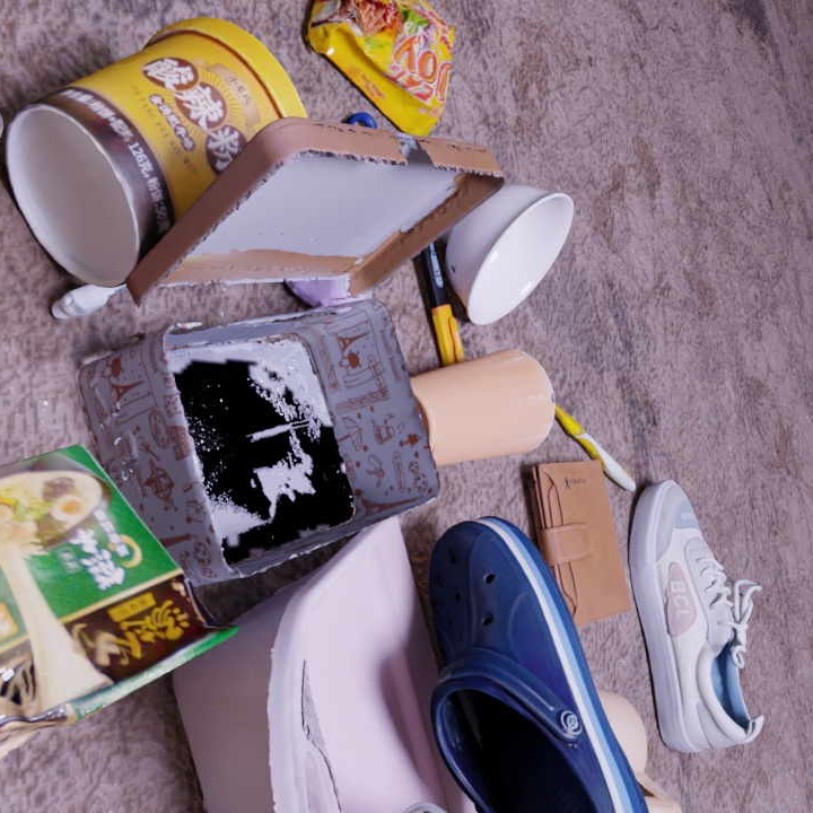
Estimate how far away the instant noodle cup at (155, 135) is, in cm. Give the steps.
Edge pixels: (35, 238), (255, 36)
Actual span across the view ≈ 15.3 cm
Span in pixels = sqrt((255 - 35)^2 + (238 - 36)^2) = 299 px
Focal length ≈ 1040 px
Depth = focal length * actual span / span in pixels = 1040 * 15.3 / 299 = 53.2 cm
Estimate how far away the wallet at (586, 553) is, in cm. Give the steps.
Edge pixels: (561, 462), (595, 622)
Actual span across the view ≈ 13.3 cm
Span in pixels = sqrt((595 - 561)^2 + (622 - 462)^2) = 164 px
Depth = focal length * actual span / span in pixels = 1040 * 13.3 / 164 = 84.3 cm
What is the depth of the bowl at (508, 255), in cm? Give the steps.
Edge pixels: (454, 293), (568, 195)
Actual span across the view ≈ 11.5 cm
Span in pixels = sqrt((568 - 454)^2 + (293 - 195)^2) = 150 px
Depth = focal length * actual span / span in pixels = 1040 * 11.5 / 150 = 79.7 cm
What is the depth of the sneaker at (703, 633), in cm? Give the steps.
Edge pixels: (674, 481), (725, 748)
Actual span across the view ≈ 24.2 cm
Span in pixels = sqrt((725 - 674)^2 + (748 - 481)^2) = 272 px
Depth = focal length * actual span / span in pixels = 1040 * 24.2 / 272 = 92.5 cm
